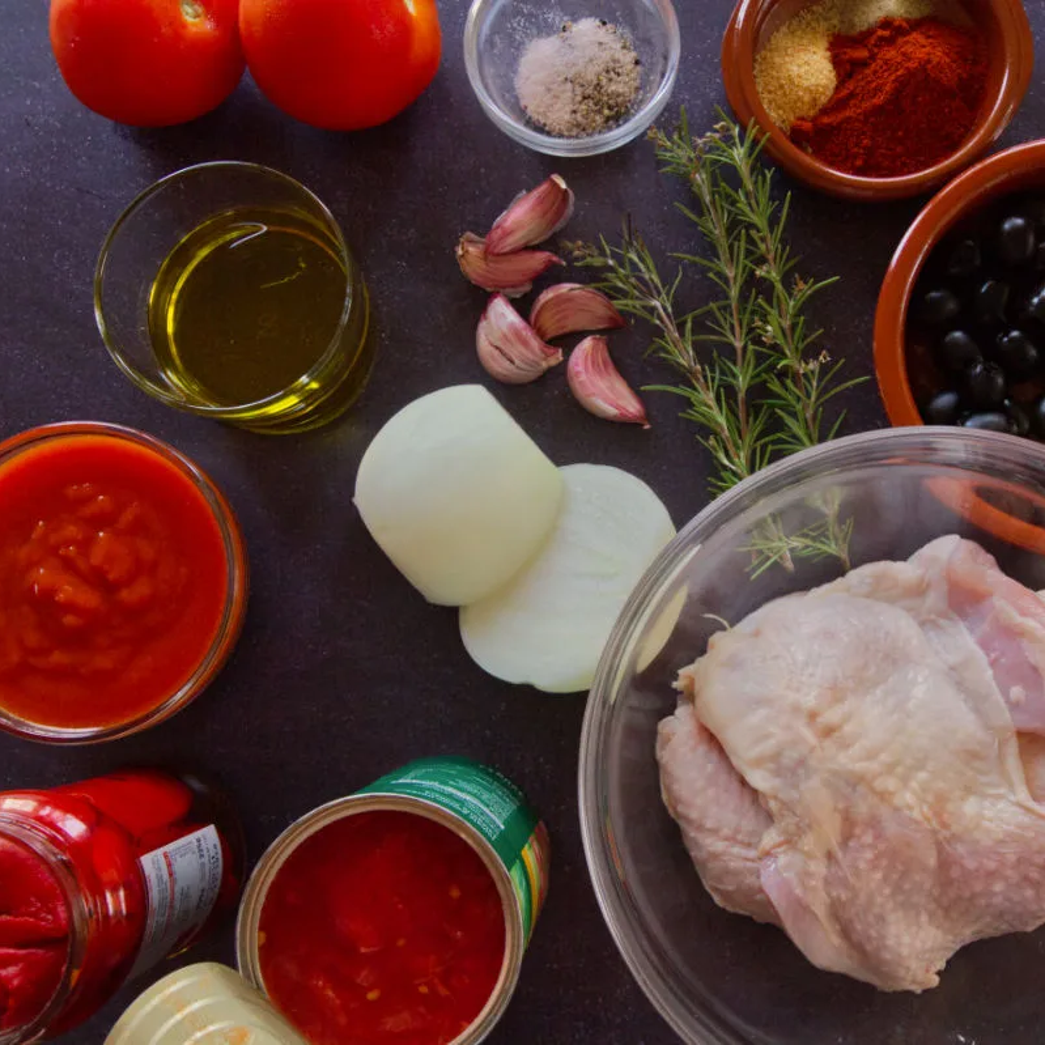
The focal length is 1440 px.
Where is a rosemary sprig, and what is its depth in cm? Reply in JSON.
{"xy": [736, 327], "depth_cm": 49.2}
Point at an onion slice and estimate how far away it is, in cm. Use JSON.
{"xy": [572, 583], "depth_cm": 50.2}
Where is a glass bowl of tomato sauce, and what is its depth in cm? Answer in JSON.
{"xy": [79, 583], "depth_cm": 46.2}
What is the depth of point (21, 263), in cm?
52.4
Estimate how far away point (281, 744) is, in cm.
51.0
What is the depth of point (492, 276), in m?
0.51
